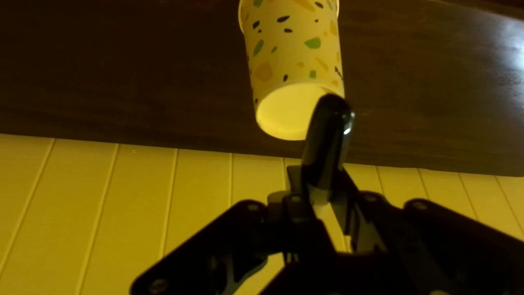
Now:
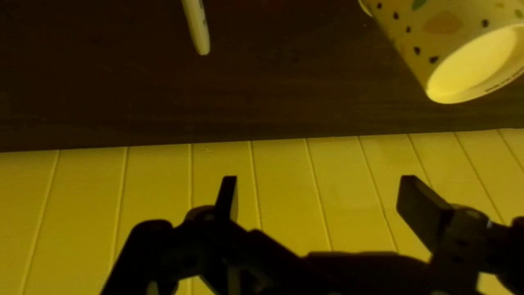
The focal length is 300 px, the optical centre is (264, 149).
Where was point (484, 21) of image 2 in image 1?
[285, 76]
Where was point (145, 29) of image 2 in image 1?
[49, 34]
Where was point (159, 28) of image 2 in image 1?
[62, 36]
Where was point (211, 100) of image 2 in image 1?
[125, 105]
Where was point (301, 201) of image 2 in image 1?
[211, 210]
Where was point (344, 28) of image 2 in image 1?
[239, 59]
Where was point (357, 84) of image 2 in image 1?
hidden
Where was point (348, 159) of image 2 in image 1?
[268, 177]
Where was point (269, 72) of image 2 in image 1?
[176, 88]
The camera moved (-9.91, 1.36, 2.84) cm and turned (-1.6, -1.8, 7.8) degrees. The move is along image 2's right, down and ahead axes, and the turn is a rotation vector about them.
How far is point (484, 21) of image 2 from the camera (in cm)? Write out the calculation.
Match in image 1: (285, 76)
Lens distortion: small
Corrected for the turn = (285, 76) rotated by (1.6, 1.8, -7.8) degrees = (284, 64)
Shift in x = 284 - 484 = -200 px
Pixels from centre = 284 - 264 = 20 px
Depth = (focal length · move right - pixels from centre · move ahead) / shift = (300 · (-9.91) - 20 · 2.84) / (-200) = (-2973 - 56.8) / (-200) = -3029.8 / (-200) = 15.1 cm
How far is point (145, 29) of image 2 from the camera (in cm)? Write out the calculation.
Match in image 1: (49, 34)
Lens distortion: small
Corrected for the turn = (49, 34) rotated by (1.6, 1.8, -7.8) degrees = (47, 56)
Shift in x = 47 - 145 = -98 px
Pixels from centre = 47 - 264 = -217 px
Depth = (focal length · move right - pixels from centre · move ahead) / shift = (300 · (-9.91) - (-217) · 2.84) / (-98) = (-2973 - (-616.28)) / (-98) = -2356.72 / (-98) = 24.0 cm
